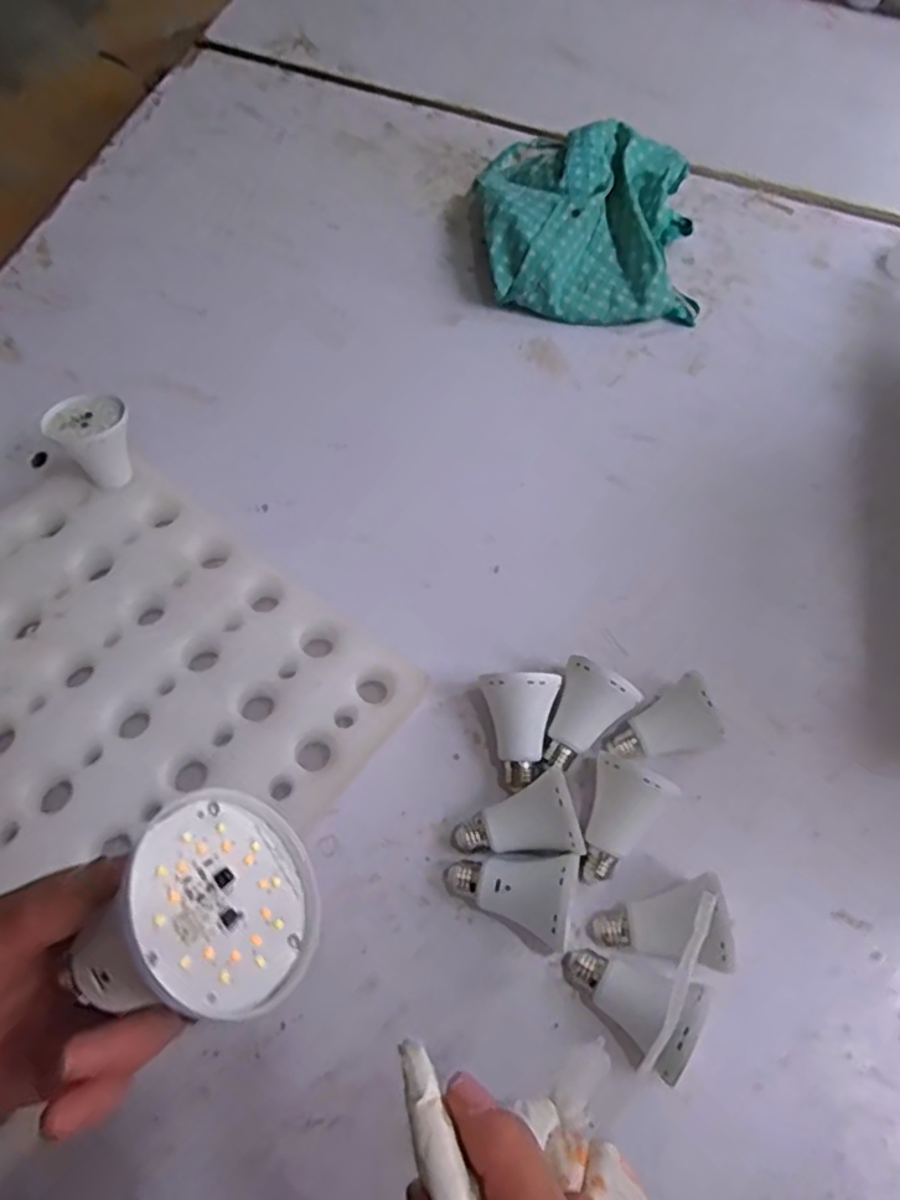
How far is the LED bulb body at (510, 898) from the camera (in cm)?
51.3
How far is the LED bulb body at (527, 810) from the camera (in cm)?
53.3
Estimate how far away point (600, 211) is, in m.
0.813
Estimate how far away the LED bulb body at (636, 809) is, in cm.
53.5
